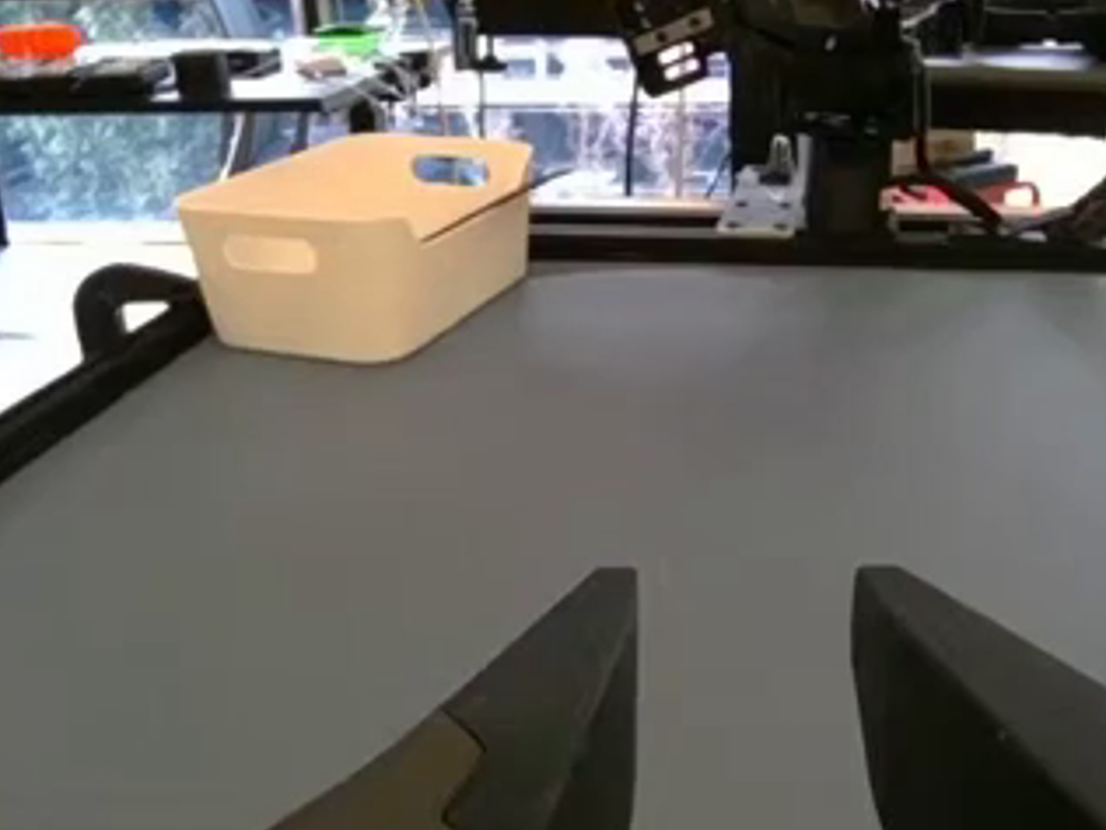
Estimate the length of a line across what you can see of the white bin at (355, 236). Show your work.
Real size ≈ 19.5 cm
Edge pixels: (190, 248), (526, 248)
Size in the image = 526 - 190 = 336 px
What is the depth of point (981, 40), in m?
1.123
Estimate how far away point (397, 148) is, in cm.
74.1
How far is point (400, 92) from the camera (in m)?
2.242
